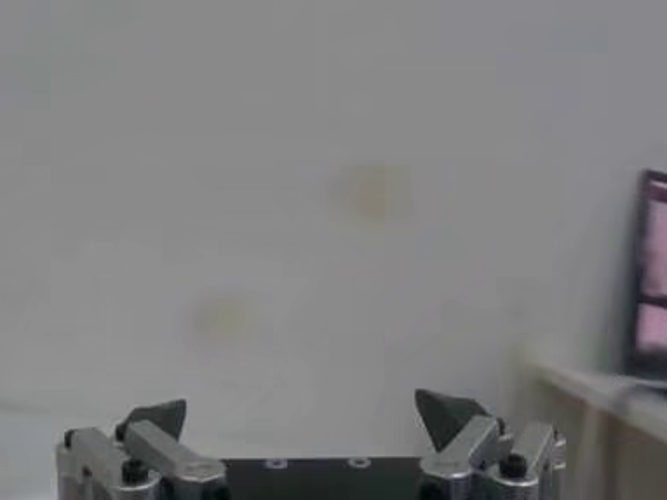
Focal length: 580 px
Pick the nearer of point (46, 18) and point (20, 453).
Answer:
point (20, 453)
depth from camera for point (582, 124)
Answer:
73.3 cm
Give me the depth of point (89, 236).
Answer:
62.7 cm
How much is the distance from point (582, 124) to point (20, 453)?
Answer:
72.4 cm
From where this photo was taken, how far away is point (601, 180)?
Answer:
74.2 cm
